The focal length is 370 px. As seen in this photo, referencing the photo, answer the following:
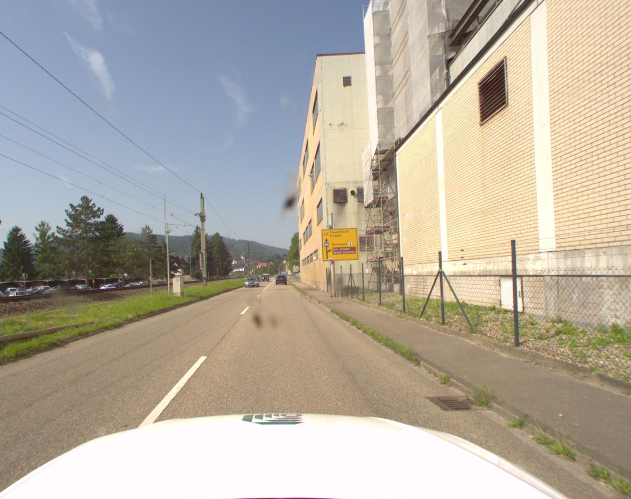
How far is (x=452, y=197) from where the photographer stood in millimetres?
13177

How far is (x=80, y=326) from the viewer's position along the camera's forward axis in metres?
9.82

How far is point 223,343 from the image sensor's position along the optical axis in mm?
8370

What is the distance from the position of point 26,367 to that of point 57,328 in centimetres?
498

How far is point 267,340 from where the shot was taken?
8.76 metres

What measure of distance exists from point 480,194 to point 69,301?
16515 mm

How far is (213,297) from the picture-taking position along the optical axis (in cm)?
2822

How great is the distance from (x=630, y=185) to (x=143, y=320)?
13.7m

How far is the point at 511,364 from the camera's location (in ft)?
20.2

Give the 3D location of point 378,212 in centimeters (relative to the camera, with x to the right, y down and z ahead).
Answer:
(453, -270, 2933)

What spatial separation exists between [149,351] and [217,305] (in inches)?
492

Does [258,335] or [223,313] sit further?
[223,313]

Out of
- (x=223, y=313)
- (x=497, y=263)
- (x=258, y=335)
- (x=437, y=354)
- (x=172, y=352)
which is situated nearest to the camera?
(x=437, y=354)

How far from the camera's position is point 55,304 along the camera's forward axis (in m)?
13.9

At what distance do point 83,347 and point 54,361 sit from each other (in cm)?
139

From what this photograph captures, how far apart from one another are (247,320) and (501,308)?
7801mm

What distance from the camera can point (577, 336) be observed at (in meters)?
7.14

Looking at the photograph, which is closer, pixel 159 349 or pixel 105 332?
pixel 159 349

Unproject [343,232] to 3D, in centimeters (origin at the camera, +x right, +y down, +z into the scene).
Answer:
(155, -103, 2362)

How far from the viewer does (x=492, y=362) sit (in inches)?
247

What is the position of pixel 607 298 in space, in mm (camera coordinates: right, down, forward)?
(5158, 895, 7348)

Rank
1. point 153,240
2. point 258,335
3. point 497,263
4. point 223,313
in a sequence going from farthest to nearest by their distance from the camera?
point 153,240 → point 223,313 → point 497,263 → point 258,335

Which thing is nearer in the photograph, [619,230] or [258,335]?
[619,230]
